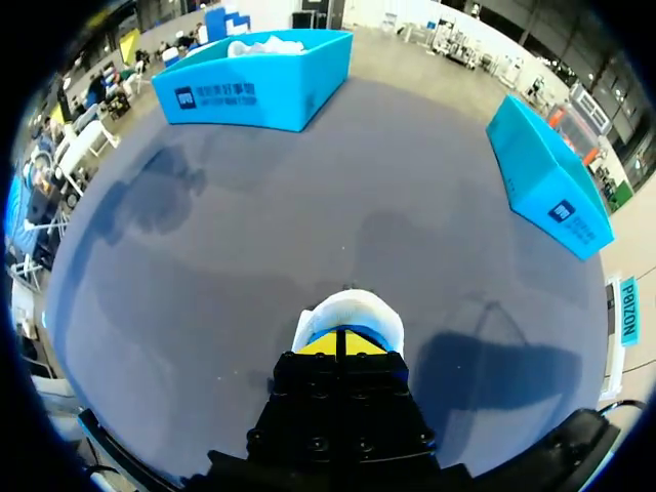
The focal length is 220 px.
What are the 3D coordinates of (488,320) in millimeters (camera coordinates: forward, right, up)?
(226, 191, -89)

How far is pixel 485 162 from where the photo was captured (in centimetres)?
35.6

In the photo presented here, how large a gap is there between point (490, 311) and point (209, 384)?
1.147 feet

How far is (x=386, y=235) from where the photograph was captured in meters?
0.26

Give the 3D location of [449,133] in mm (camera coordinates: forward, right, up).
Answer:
(376, 233, 257)

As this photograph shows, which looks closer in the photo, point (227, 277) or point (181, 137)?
point (227, 277)

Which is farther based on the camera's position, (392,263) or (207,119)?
(207,119)

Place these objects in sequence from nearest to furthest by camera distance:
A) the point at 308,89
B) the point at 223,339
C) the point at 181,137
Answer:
the point at 223,339 → the point at 308,89 → the point at 181,137

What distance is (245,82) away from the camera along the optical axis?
232 millimetres

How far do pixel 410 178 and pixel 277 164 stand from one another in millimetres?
197

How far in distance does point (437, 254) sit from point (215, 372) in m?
0.29

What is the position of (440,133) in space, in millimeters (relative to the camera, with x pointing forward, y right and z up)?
(369, 205, 248)

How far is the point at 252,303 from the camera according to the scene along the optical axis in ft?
0.68

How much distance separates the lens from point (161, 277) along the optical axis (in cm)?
20.0

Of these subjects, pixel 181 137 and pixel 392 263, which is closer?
pixel 392 263

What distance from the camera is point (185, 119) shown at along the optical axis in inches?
12.09

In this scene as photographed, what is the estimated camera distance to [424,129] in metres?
0.37

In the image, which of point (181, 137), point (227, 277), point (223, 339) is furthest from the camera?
point (181, 137)

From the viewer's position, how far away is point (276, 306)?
0.21 metres

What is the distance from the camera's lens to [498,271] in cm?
25.6

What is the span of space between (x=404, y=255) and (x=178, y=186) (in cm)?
34.6

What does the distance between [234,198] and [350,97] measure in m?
0.34

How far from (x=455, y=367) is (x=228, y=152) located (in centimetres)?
44.2
